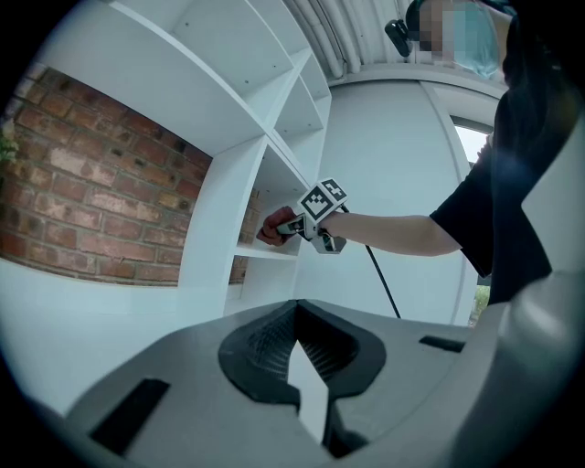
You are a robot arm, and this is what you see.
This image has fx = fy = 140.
Query: What distance is the board at pixel (265, 252) from the camera at? In cm, please.
Result: 33.1 centimeters
Query: in the picture how much farther away the cloth at pixel (271, 226) is than pixel (229, 194)
In cm, please.
Result: 12.3 centimeters
Query: I'd like the distance from the camera to pixel (256, 126). In cm, please.
Result: 24.3 centimeters
